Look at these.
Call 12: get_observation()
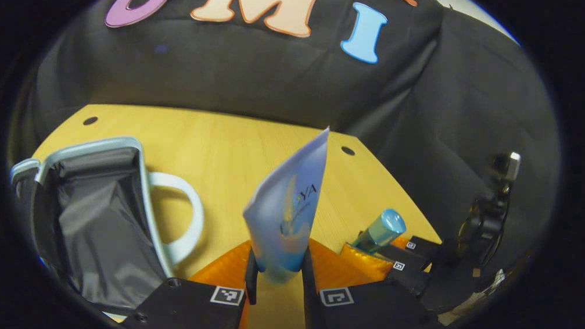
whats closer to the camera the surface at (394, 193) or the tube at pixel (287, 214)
I'd say the tube at pixel (287, 214).

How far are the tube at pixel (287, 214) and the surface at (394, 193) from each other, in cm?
Roughly 53.4 cm.

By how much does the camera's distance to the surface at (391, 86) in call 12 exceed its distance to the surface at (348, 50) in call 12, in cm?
Roughly 13.1 cm farther from the camera.

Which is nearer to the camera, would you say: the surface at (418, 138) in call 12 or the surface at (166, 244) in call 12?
Closer: the surface at (166, 244) in call 12

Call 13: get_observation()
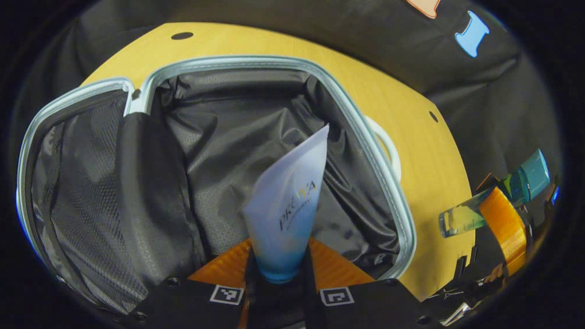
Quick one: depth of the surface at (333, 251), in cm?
That's 11.4 cm.

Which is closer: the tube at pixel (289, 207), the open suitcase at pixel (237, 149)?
The tube is closer.

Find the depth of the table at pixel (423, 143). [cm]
The depth is 41.6 cm.

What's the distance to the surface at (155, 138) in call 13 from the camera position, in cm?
The surface at (155, 138) in call 13 sits about 12.3 cm away.

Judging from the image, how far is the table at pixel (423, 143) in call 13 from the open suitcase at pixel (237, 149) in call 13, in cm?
Around 47.7 cm, point to point.

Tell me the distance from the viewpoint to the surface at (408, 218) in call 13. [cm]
Approximately 16.4 cm.

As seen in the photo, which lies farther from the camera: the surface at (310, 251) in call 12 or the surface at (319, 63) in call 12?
Farther: the surface at (319, 63) in call 12

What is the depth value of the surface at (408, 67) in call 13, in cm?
Somewhere near 47.9 cm.

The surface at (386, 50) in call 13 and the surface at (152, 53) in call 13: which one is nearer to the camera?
That's the surface at (152, 53) in call 13.

